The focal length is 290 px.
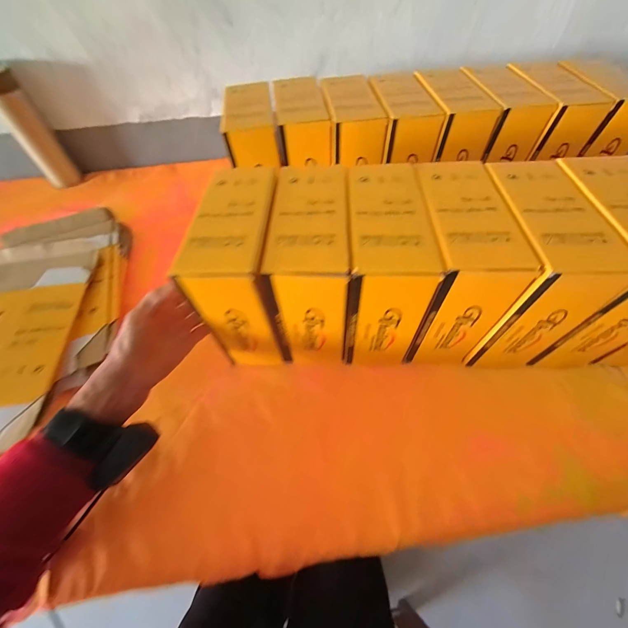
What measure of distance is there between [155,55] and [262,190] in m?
0.56

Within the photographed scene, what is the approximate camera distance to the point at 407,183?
329 mm

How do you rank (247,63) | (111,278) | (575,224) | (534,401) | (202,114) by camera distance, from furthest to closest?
(202,114) > (247,63) > (111,278) > (534,401) > (575,224)

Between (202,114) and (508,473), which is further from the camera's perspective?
(202,114)

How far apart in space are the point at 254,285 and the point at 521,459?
0.36m

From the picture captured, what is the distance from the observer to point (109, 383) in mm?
292

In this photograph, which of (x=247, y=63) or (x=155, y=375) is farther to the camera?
(x=247, y=63)

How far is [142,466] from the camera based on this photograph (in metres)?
0.34

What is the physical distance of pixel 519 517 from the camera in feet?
0.98

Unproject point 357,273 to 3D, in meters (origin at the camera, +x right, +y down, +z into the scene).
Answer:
(0.038, -0.035, 0.255)

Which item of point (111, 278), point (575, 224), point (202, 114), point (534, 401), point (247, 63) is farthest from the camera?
point (202, 114)

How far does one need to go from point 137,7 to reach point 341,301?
0.71 m

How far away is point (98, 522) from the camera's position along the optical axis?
1.033ft

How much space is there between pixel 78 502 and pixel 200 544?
0.13m

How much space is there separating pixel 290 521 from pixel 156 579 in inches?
5.65

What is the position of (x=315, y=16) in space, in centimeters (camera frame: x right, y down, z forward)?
(0.3, -60.4, 58.6)

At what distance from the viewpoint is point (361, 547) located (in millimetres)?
296

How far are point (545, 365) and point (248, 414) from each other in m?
0.40

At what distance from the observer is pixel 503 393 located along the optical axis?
0.38 meters

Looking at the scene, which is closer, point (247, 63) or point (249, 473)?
point (249, 473)

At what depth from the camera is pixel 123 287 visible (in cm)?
50.7

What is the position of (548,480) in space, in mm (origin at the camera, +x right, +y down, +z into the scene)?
(258, 183, 317)

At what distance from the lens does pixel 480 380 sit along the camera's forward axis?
0.39 metres
